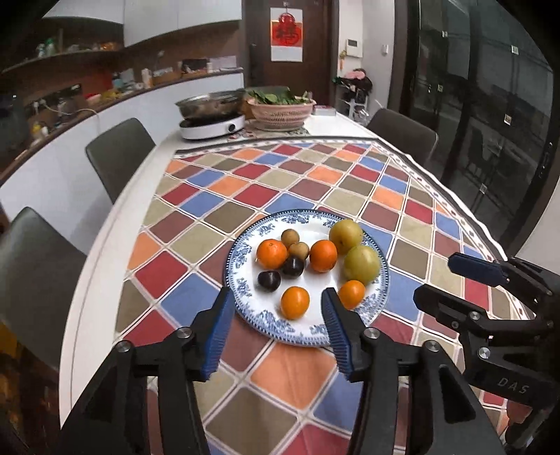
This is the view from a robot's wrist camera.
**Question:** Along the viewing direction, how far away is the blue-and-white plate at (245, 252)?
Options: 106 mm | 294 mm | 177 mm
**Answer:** 294 mm

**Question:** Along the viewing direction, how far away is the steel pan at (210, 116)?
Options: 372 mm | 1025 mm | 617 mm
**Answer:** 617 mm

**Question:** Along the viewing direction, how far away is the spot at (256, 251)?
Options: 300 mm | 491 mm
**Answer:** 300 mm

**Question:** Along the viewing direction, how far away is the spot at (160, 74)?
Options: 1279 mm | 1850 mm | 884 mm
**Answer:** 1279 mm

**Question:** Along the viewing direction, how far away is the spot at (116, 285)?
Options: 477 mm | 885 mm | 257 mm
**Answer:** 257 mm

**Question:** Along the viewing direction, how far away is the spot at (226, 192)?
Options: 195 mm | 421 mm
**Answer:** 421 mm

